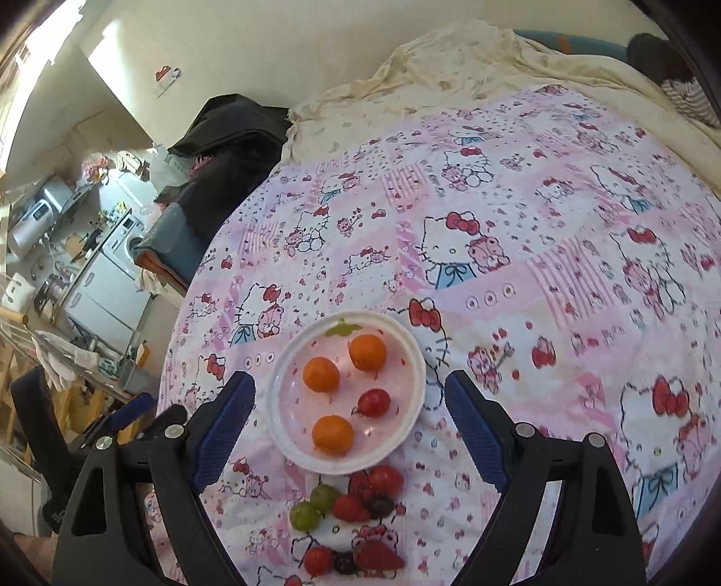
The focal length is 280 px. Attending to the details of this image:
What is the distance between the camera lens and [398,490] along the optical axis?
209mm

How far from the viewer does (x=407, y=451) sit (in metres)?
0.238

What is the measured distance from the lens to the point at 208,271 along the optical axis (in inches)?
20.94

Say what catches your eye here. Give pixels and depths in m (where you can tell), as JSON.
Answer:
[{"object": "cream blanket", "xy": [473, 59]}, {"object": "white plate", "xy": [280, 388], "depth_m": 0.339}]

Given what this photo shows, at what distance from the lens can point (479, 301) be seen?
28.3 centimetres

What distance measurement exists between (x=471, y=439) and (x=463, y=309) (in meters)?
0.224

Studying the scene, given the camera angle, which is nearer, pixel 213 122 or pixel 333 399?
pixel 333 399

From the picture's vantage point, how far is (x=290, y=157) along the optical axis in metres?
0.861

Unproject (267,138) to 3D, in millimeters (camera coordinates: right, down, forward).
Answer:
(-347, -687, 1004)

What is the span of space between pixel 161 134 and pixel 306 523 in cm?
196.3

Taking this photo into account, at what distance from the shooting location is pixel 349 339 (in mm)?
355

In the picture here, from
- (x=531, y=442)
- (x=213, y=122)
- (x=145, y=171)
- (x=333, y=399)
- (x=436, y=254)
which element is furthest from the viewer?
(x=145, y=171)

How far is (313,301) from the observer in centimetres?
41.4

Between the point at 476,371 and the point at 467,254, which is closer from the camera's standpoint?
the point at 476,371

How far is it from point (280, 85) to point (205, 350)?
1.468 metres

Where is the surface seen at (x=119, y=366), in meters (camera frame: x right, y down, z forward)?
(-1.977, 0.576, 1.728)

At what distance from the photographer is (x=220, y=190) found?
2.580ft

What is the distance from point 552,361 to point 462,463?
4.99 inches
